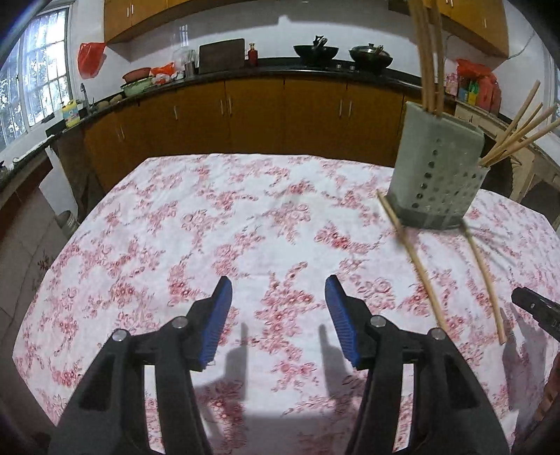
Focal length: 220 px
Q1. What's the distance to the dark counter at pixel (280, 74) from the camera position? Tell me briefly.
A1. Looks like 104.7 cm.

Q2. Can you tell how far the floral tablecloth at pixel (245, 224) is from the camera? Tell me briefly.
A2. Somewhere near 24.7 cm.

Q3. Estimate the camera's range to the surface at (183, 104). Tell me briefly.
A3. 121.9 cm.

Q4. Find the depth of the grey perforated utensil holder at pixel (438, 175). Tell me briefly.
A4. 18.8 cm.

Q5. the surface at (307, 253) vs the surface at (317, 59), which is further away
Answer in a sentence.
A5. It's the surface at (317, 59).

